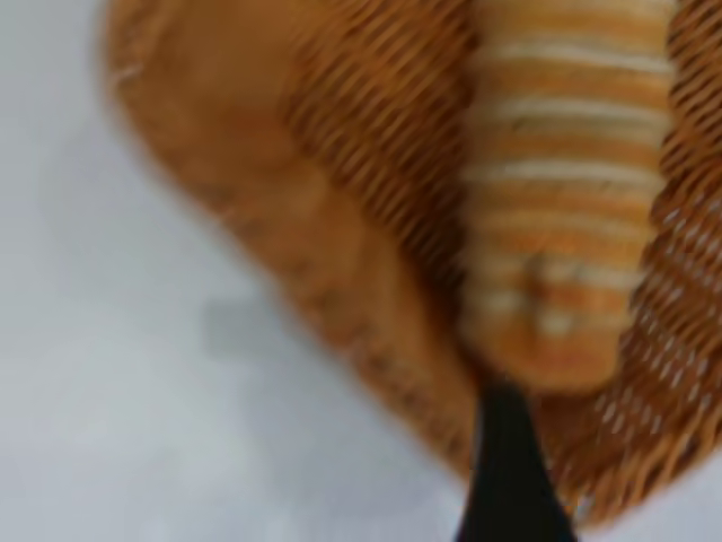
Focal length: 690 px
I'd like the distance from the camera to the spot at pixel (481, 106). Reply in plain English.
The picture puts the spot at pixel (481, 106) at a depth of 23.4 centimetres.
I'd like the distance from the camera to the bread at pixel (564, 203). Reply in plain English.
The picture puts the bread at pixel (564, 203) at a depth of 21.8 centimetres.
I'd like the distance from the camera to the spot at pixel (193, 439). Reply in plain English.
The picture puts the spot at pixel (193, 439) at a depth of 29.6 centimetres.
I'd like the distance from the camera to the spot at pixel (302, 465). Reply in plain English.
The picture puts the spot at pixel (302, 465) at a depth of 30.2 centimetres.
I'd like the distance from the camera to the spot at pixel (115, 523). Reply in plain English.
The picture puts the spot at pixel (115, 523) at a depth of 30.1 centimetres.
I'd like the distance from the camera to the spot at pixel (31, 398). Reply in plain English.
The picture puts the spot at pixel (31, 398) at a depth of 28.7 centimetres.
Estimate depth: the spot at pixel (309, 123). Reply in plain English.
Looking through the camera, the spot at pixel (309, 123) is about 26.5 centimetres away.
Compute the depth of the spot at pixel (439, 372) in camera coordinates. Reply in plain English.
The range from the camera to the spot at pixel (439, 372) is 21.5 centimetres.
